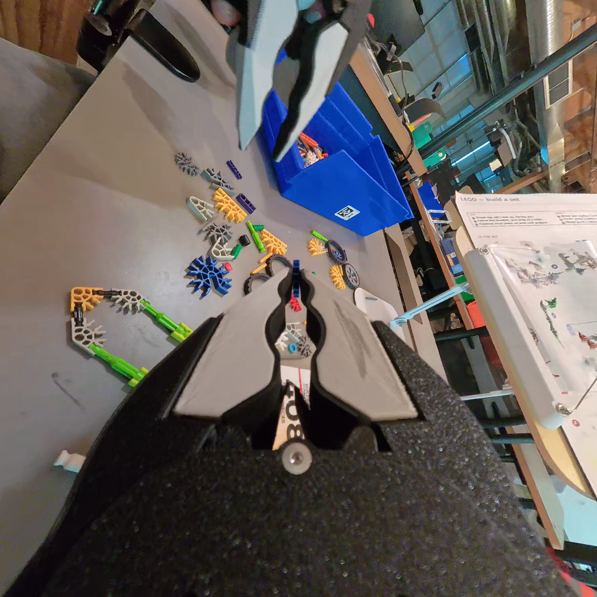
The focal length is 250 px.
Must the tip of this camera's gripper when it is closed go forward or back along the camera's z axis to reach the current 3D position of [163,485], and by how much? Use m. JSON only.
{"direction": "back", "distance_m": 0.105}

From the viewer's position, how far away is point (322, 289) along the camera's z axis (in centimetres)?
11.4

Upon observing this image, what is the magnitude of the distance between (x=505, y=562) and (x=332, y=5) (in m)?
0.274

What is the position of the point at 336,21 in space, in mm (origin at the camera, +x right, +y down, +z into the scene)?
(27, -196, 178)

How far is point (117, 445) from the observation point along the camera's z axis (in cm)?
5.7

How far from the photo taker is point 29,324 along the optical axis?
0.126m

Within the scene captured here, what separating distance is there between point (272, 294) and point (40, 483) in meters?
0.132

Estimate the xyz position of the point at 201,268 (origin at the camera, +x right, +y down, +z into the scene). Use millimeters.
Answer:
(-79, -24, 205)

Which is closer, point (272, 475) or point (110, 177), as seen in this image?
point (272, 475)

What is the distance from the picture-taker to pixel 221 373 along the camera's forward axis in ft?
0.242

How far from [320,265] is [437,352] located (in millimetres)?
458

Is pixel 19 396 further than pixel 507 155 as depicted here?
No

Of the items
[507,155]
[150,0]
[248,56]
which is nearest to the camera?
[248,56]

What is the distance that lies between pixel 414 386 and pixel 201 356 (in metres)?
0.065

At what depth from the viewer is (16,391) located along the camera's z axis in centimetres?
11.5

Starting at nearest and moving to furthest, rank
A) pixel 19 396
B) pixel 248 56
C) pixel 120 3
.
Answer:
pixel 19 396 → pixel 248 56 → pixel 120 3

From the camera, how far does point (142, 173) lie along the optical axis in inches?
8.02

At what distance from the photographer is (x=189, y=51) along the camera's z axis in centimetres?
31.7

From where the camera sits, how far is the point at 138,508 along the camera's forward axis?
4.4 cm

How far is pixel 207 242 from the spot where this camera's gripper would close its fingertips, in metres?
0.117

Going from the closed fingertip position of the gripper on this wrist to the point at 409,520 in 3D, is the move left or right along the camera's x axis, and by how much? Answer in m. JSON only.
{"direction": "right", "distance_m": 0.019}

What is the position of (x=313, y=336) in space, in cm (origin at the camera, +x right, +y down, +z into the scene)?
(0.7, 1.7, 11.0)

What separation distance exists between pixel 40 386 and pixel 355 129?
0.597m

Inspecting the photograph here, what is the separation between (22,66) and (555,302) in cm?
65.1

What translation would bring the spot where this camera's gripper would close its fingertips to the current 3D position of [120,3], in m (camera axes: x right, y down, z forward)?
(-0.198, -0.312, 0.125)

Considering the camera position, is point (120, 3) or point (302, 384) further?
point (120, 3)

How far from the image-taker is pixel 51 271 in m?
0.140
